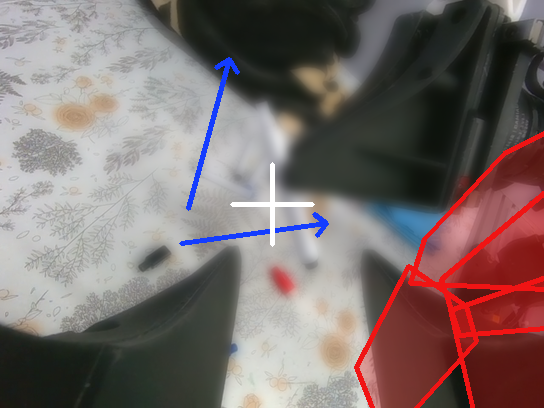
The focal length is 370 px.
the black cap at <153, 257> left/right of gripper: Left.
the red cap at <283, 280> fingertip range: 0.295 metres.
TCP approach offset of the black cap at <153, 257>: 0.120 metres.
